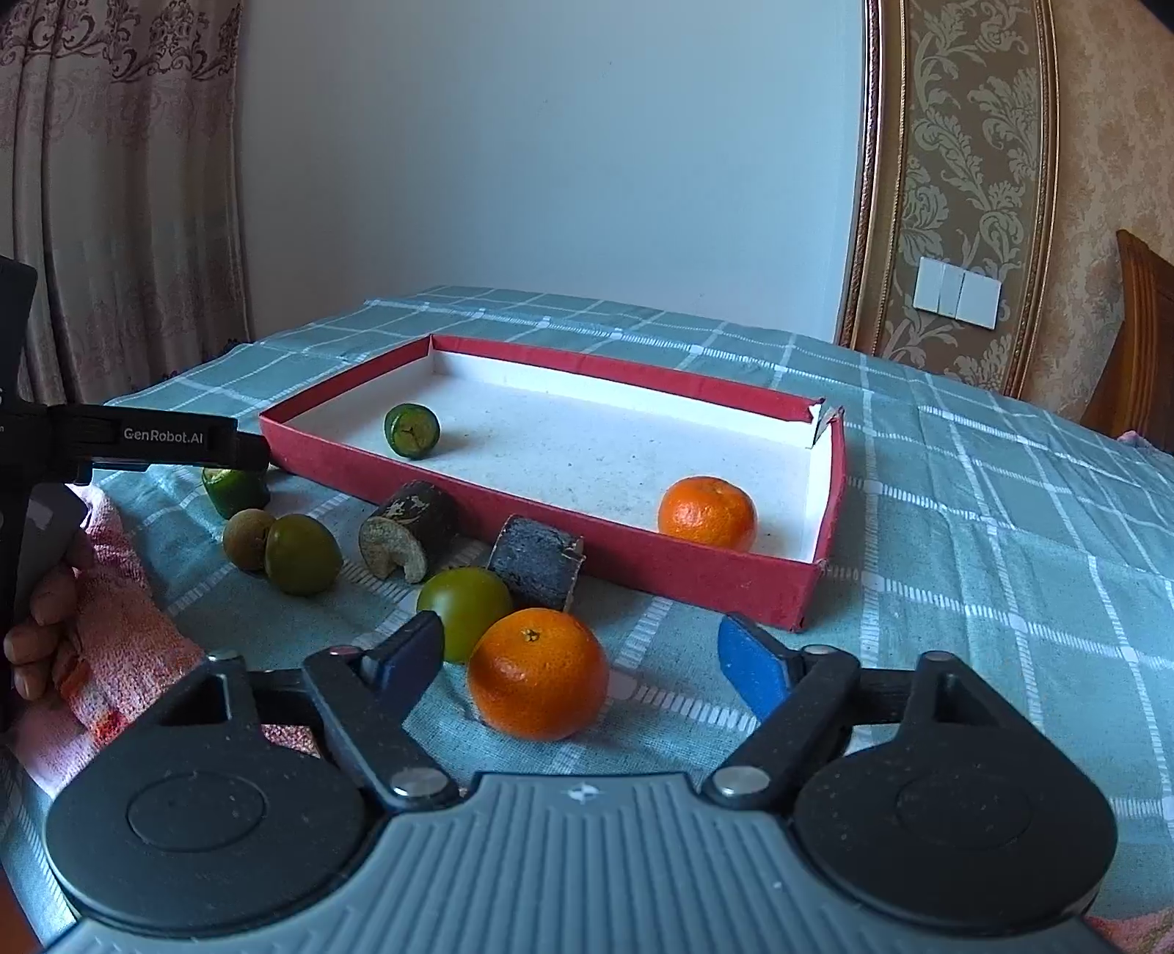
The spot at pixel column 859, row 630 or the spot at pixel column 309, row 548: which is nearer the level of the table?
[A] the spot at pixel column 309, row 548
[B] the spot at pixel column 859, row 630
[B]
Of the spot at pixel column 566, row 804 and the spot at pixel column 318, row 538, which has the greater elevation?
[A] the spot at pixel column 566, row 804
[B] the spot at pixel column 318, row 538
[A]
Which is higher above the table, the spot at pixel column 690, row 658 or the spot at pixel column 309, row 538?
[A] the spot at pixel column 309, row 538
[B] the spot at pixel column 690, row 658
[A]
